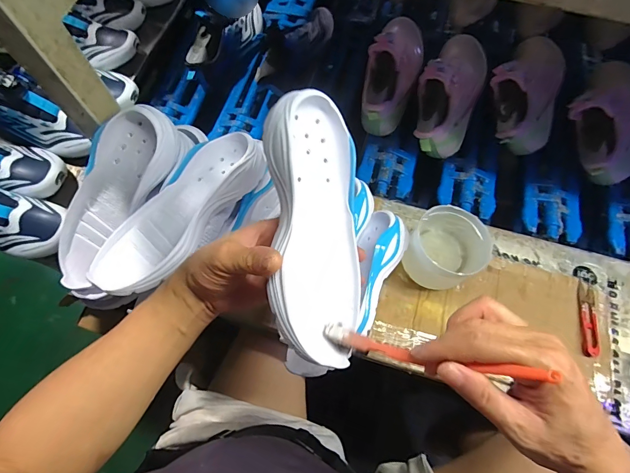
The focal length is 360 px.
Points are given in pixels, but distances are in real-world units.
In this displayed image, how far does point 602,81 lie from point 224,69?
26.52 inches

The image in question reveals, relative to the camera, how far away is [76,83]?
0.358m

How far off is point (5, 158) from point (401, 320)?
23.38 inches

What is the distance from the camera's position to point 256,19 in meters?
0.711

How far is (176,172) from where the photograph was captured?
43.0 centimetres

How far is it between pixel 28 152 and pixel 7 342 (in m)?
0.981

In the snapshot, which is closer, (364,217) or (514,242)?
(364,217)

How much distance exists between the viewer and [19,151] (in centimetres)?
51.8

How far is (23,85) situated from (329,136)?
1.560 feet

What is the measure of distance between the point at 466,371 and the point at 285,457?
0.714ft

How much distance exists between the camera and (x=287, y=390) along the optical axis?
23.81 inches

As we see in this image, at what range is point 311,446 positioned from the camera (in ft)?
1.336

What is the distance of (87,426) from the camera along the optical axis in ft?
1.024

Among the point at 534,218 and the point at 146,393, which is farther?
the point at 534,218

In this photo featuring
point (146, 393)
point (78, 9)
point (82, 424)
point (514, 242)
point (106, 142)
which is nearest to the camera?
point (82, 424)

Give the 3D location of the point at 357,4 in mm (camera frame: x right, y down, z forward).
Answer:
(90, -489, 754)

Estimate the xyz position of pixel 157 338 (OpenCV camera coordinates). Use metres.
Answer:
(-0.148, 0.095, 0.334)

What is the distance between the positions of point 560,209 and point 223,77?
63.8 centimetres

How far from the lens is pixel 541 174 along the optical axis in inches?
23.89

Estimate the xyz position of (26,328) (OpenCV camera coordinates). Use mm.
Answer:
(-950, 303, 1174)

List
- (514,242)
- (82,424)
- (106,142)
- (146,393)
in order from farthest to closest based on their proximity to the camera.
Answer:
(514,242)
(106,142)
(146,393)
(82,424)

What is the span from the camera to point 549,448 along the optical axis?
224 mm

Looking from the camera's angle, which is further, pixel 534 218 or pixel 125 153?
pixel 534 218
